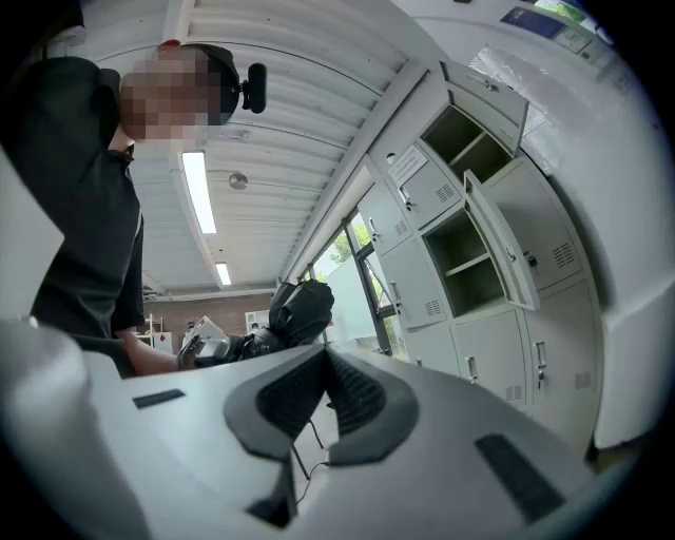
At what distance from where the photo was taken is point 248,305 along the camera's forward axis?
14.946ft

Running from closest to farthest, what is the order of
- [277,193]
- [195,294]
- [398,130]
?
[398,130]
[277,193]
[195,294]

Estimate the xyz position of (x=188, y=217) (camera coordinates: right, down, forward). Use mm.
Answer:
(-2030, -706, 1707)

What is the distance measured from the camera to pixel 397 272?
35.64 inches

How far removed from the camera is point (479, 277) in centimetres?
78.8

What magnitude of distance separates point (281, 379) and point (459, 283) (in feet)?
3.393

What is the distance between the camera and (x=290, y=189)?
219.6 cm

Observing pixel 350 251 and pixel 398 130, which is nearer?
pixel 398 130

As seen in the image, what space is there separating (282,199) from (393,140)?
1766 mm

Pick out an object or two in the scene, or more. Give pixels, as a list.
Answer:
- umbrella (297, 311)

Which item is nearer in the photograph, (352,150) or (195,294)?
(352,150)

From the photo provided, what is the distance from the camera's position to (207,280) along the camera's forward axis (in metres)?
3.679

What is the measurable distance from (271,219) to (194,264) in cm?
219.4

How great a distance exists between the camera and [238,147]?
4.565 feet

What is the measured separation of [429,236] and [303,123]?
1.762m

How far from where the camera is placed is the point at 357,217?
2557 mm

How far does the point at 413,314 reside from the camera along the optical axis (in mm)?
806

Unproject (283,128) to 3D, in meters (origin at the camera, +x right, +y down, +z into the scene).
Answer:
(-0.555, -1.537, 1.368)
